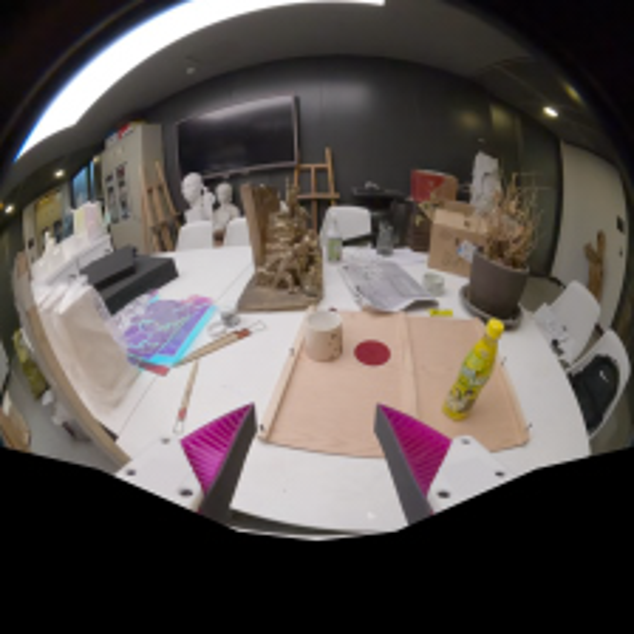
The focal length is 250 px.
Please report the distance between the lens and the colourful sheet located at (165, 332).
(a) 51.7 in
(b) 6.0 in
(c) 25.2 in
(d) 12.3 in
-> c
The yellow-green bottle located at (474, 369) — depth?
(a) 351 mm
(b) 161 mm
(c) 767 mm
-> a
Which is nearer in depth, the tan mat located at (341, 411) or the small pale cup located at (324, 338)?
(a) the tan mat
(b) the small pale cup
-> a
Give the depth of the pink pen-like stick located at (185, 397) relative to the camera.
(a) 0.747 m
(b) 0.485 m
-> b
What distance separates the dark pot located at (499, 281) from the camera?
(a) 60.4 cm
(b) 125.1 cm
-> a
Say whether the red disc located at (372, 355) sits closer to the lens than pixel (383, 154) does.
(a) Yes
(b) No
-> a
